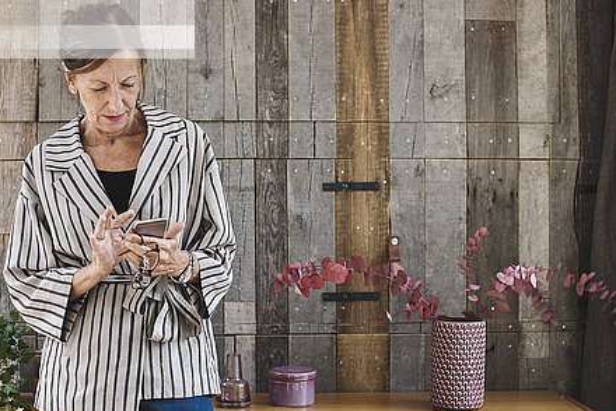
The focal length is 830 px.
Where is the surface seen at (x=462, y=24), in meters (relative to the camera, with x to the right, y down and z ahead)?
(0.51, -0.60, 2.78)

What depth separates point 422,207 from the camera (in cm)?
276

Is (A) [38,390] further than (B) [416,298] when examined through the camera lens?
No

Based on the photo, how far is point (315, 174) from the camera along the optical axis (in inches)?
107

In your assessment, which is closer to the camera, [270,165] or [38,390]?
[38,390]

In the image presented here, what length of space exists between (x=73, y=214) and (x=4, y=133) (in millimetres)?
720

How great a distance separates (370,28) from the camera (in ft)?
9.05

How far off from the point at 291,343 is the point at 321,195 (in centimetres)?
50

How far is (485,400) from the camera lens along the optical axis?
2622mm

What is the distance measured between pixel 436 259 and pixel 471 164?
338mm

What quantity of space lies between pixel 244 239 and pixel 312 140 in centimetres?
40

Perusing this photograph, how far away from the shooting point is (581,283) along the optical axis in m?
2.61

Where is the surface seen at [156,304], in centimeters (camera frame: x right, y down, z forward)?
(-38, 25, 206)

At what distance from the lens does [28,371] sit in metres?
2.62

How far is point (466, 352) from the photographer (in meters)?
2.46

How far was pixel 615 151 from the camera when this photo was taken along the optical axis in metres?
2.77

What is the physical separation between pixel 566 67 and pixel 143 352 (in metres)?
1.71

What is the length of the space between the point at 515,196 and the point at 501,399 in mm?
671

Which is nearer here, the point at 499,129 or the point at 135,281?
the point at 135,281

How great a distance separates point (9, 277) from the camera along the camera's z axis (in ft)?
7.02

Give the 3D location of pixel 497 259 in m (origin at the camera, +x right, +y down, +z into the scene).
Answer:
(0.63, 0.18, 2.78)
